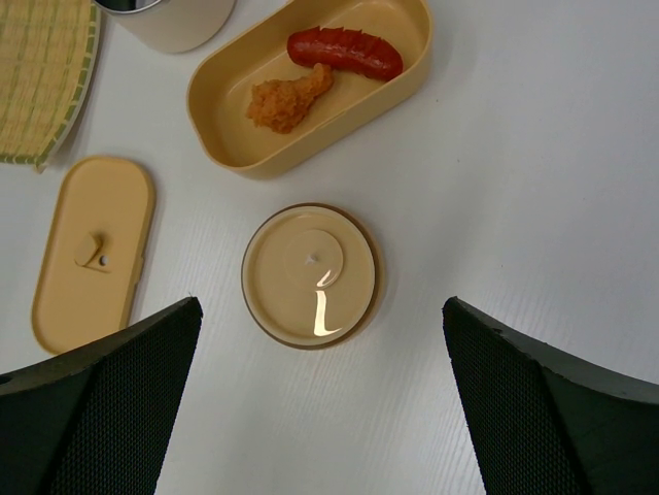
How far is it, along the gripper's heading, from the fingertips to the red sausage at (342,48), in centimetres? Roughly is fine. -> 22 centimetres
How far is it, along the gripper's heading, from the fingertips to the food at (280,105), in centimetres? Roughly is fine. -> 19 centimetres
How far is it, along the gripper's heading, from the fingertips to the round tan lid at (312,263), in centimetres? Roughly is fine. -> 11 centimetres
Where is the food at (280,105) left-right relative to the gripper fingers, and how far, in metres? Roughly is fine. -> left by 0.03 metres
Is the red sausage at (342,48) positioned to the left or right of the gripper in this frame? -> right
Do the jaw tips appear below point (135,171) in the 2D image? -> yes
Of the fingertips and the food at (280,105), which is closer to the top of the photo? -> the food at (280,105)
